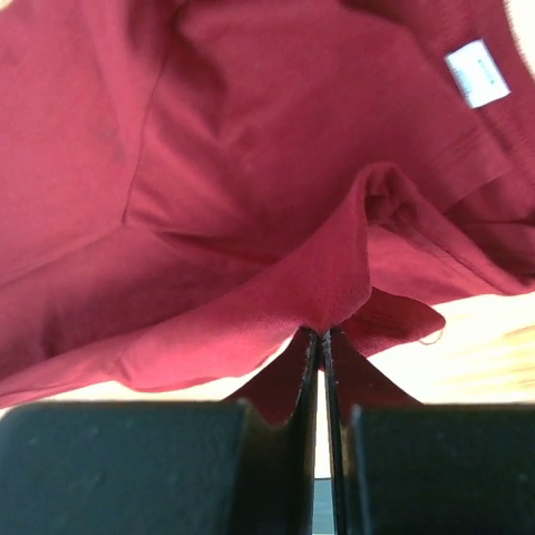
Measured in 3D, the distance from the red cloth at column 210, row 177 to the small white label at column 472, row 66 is 14.4 centimeters.
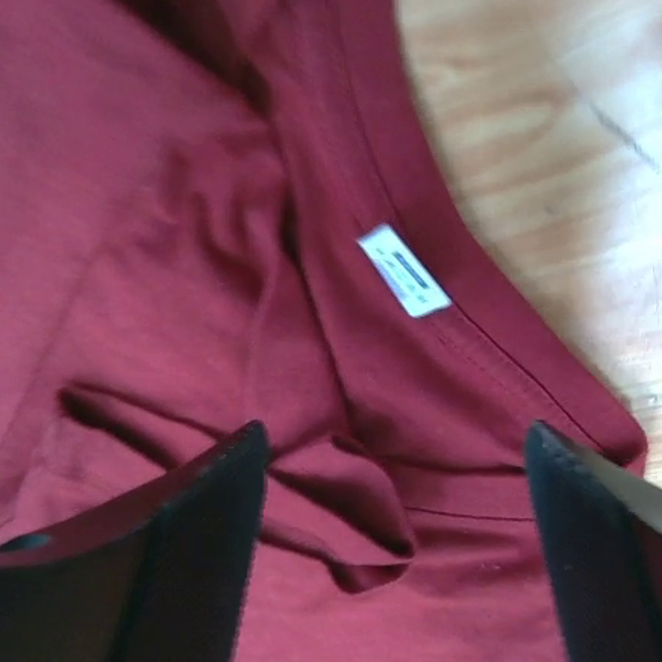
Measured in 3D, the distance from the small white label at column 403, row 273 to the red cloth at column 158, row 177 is 7.7 centimeters.
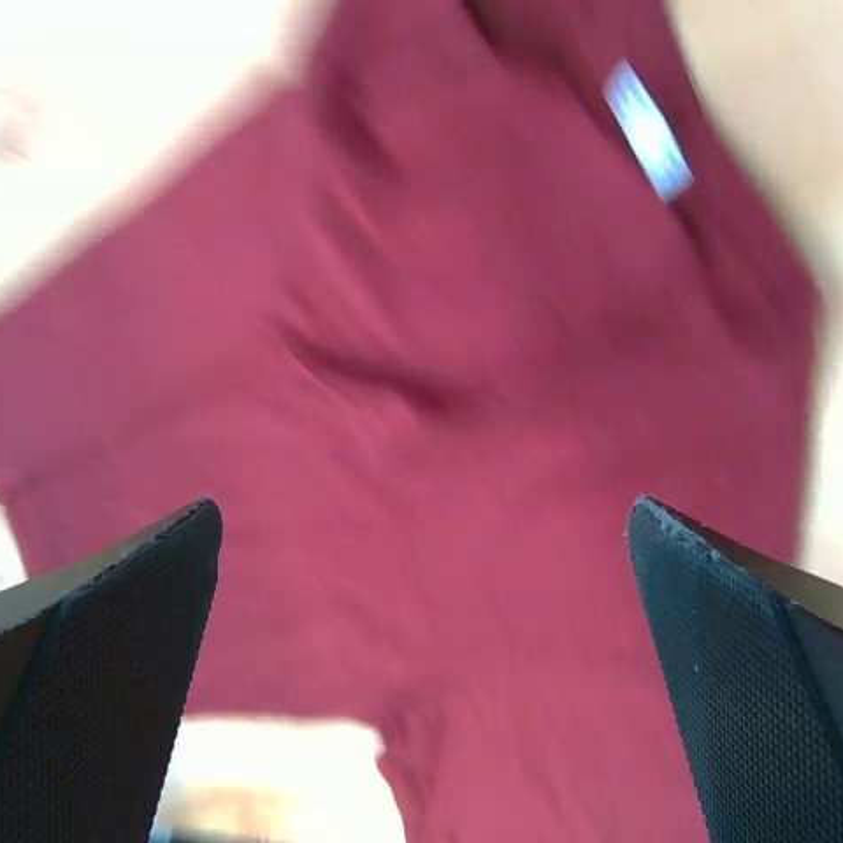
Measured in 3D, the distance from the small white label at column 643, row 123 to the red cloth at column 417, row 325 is 13.3 centimeters.
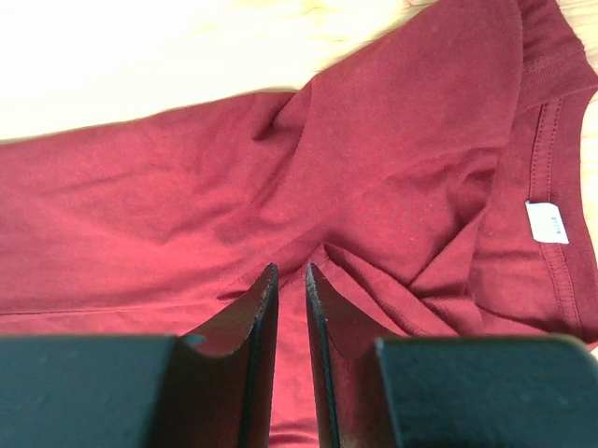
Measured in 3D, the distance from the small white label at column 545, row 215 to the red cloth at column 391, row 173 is 9.5 centimeters.
